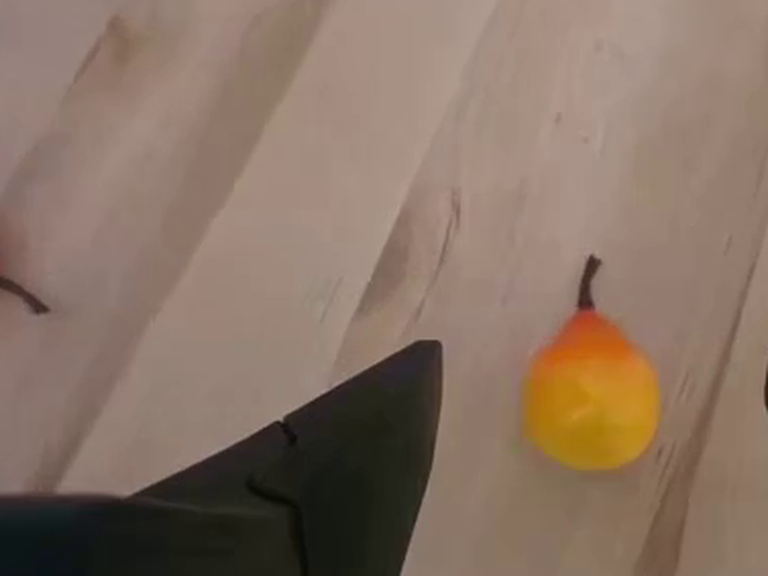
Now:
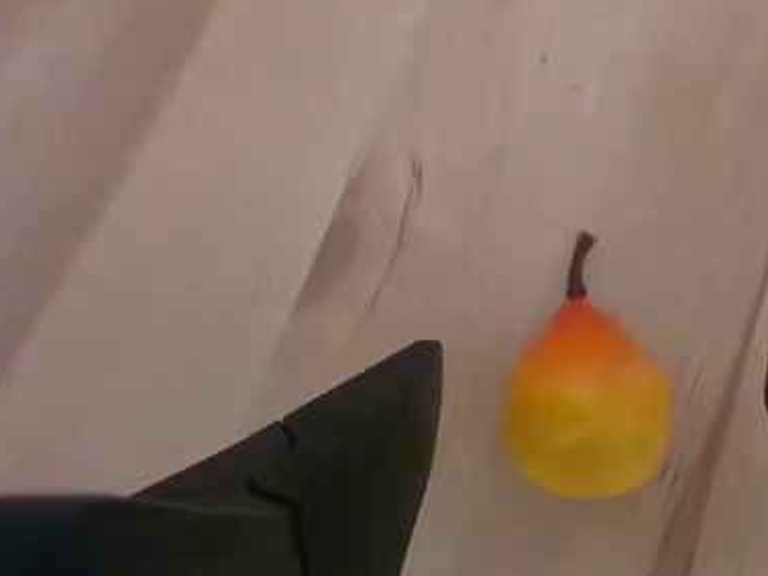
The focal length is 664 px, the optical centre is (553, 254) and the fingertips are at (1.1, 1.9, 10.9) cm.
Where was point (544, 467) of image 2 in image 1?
[557, 443]
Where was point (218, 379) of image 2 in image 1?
[291, 373]
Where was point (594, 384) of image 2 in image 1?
[598, 377]
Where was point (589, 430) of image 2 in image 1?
[594, 414]
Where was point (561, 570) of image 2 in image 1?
[570, 535]
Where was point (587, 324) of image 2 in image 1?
[593, 329]
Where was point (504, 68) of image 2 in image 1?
[527, 124]
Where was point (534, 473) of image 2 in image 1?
[548, 447]
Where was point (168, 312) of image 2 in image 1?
[252, 319]
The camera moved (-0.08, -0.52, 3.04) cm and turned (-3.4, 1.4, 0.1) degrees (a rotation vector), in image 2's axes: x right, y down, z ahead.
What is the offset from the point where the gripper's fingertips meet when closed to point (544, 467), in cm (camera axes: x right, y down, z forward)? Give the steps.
Same point in image 1: (557, 443)
Lens distortion: small
Corrected for the turn = (557, 443) rotated by (3.4, -1.4, -0.1) degrees = (541, 401)
Parallax in y = 401 − 467 = -66 px
Pixels from centre = 401 − 254 = 147 px
Depth = (focal length × move down − pixels from centre × move ahead) ÷ parallax = (664 × (-0.52) − 147 × 3.04) ÷ (-66) = (-345.28 − 446.88) ÷ (-66) = -792.16 ÷ (-66) = 12.0 cm
Right of the camera = (x − centre x) × depth ÷ focal length = (544 − 553) × 12.0 ÷ 664 = -0.2 cm
Down from the camera = (y − centre y) × depth ÷ focal length = (467 − 254) × 12.0 ÷ 664 = 3.8 cm
From the fingertips = (right, down, depth) − fingertips = (-0.2, 3.8, 12.0) − (1.1, 1.9, 10.9) = (-1.3, 1.9, 1.1) cm
Between the fingers? no
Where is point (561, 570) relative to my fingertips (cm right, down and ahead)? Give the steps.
Same point in image 1: (570, 535)
Lens distortion: small
Corrected for the turn = (570, 535) rotated by (3.4, -1.4, -0.1) degrees = (554, 490)
Parallax in y = 490 − 570 = -80 px
Pixels from centre = 490 − 254 = 236 px
Depth = (focal length × move down − pixels from centre × move ahead) ÷ parallax = (664 × (-0.52) − 236 × 3.04) ÷ (-80) = (-345.28 − 717.44) ÷ (-80) = -1062.72 ÷ (-80) = 13.3 cm
Right of the camera = (x − centre x) × depth ÷ focal length = (561 − 553) × 13.3 ÷ 664 = 0.2 cm
Down from the camera = (y − centre y) × depth ÷ focal length = (570 − 254) × 13.3 ÷ 664 = 6.3 cm
From the fingertips = (right, down, depth) − fingertips = (0.2, 6.3, 13.3) − (1.1, 1.9, 10.9) = (-0.9, 4.4, 2.4) cm
Between the fingers? no
